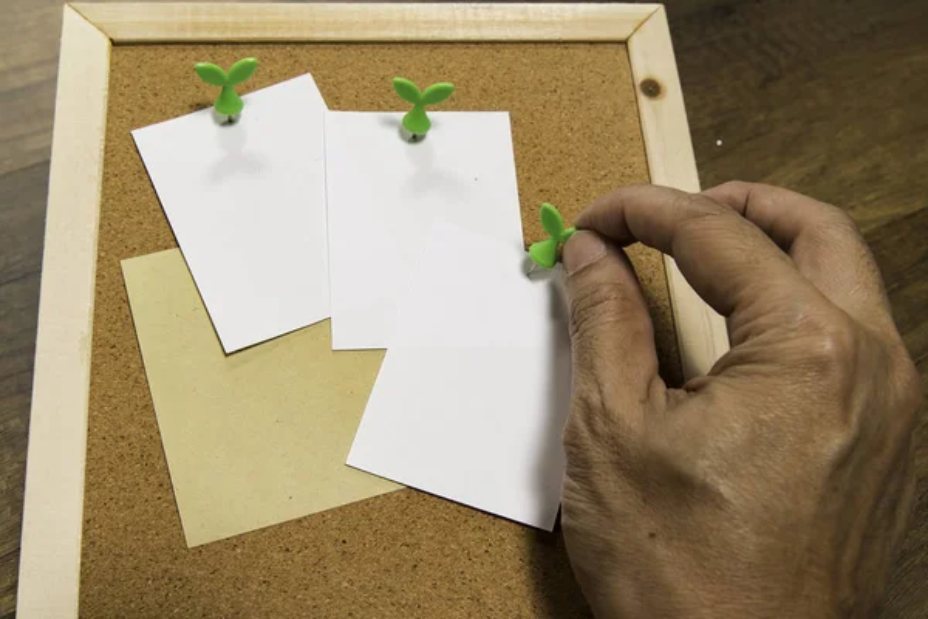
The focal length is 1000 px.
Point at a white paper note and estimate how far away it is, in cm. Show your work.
Position in the image: (475, 383)
Opposite edges: (475, 234), (475, 506)
Size in pixels = 506 - 234 = 272 px
Physical size: about 8.8 cm
Depth = focal length * physical size / size in pixels = 1000 * 8.8 / 272 = 32.4 cm
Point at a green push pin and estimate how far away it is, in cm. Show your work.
Position in the image: (551, 243)
Opposite edges: (529, 273), (556, 209)
Size in pixels = sqrt((556 - 529)^2 + (273 - 209)^2) = 69 px
Physical size: about 2.3 cm
Depth = focal length * physical size / size in pixels = 1000 * 2.3 / 69 = 33.3 cm
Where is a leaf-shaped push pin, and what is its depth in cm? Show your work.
Position in the image: (228, 82)
Opposite edges: (228, 119), (234, 64)
Size in pixels = sqrt((234 - 228)^2 + (119 - 64)^2) = 55 px
Physical size: about 1.9 cm
Depth = focal length * physical size / size in pixels = 1000 * 1.9 / 55 = 34.5 cm
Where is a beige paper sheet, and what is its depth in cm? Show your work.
Position in the image: (246, 410)
Opposite edges: (122, 262), (330, 506)
Size in pixels = sqrt((330 - 122)^2 + (506 - 262)^2) = 321 px
Physical size: about 10.1 cm
Depth = focal length * physical size / size in pixels = 1000 * 10.1 / 321 = 31.5 cm
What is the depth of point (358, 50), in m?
0.366
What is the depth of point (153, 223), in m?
0.333
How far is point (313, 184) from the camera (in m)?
0.342
